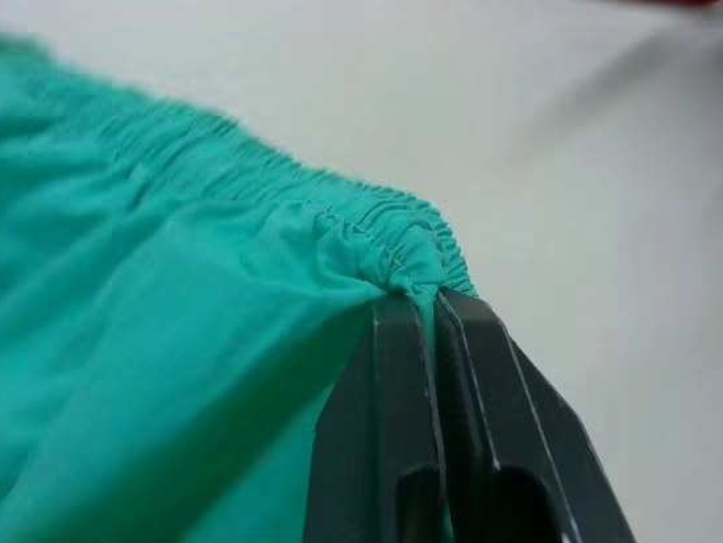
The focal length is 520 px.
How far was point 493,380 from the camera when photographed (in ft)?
0.219

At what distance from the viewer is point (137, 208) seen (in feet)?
0.424

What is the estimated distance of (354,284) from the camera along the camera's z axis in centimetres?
9.8

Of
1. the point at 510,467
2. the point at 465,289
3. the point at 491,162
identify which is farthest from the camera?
the point at 491,162

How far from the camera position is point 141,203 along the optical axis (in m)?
0.130

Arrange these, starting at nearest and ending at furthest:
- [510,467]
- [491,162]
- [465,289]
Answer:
1. [510,467]
2. [465,289]
3. [491,162]

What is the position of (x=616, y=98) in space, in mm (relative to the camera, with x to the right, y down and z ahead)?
(117, -79, 234)

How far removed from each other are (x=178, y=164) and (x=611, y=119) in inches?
7.28

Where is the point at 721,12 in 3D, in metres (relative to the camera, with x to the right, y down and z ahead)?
(0.206, -0.148, 0.291)

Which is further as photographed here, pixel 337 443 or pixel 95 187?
pixel 95 187

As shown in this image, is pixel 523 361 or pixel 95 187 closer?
pixel 523 361

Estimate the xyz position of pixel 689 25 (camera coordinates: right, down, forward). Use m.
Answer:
(0.181, -0.135, 0.280)

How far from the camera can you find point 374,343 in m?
0.074

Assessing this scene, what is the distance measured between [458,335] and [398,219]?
0.038m

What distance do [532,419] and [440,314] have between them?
0.024 metres

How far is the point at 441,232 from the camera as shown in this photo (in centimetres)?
10.8

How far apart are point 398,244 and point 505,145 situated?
0.405 feet

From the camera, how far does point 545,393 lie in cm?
6.6

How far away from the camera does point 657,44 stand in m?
0.264

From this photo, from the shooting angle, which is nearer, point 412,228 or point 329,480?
point 329,480

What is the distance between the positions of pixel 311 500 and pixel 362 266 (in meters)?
0.050

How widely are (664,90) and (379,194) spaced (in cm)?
20.2

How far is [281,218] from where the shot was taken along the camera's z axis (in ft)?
0.378
